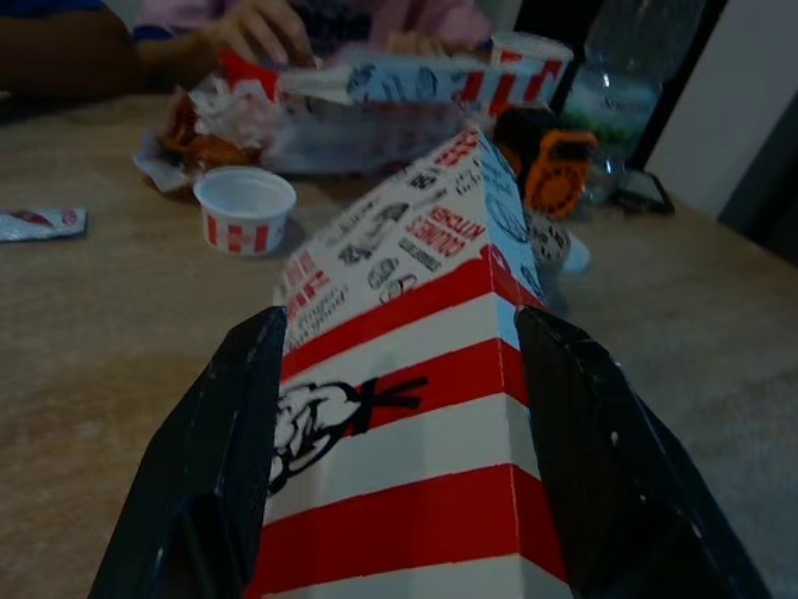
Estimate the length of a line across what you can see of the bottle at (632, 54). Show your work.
Physical span ≈ 8.8 cm
Edges: (589, 34), (675, 75)
Span in pixels = √((675 − 589)² + (75 − 34)²) = 95 px
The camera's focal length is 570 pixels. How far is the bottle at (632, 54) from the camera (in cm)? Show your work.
Depth = focal length × physical span / span in pixels = 570 × 8.8 / 95 = 52.8 cm
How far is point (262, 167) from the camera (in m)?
0.490
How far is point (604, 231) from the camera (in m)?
0.540
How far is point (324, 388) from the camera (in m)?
0.179
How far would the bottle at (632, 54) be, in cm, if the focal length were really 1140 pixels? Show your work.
Depth = focal length × physical span / span in pixels = 1140 × 8.8 / 95 = 105.6 cm
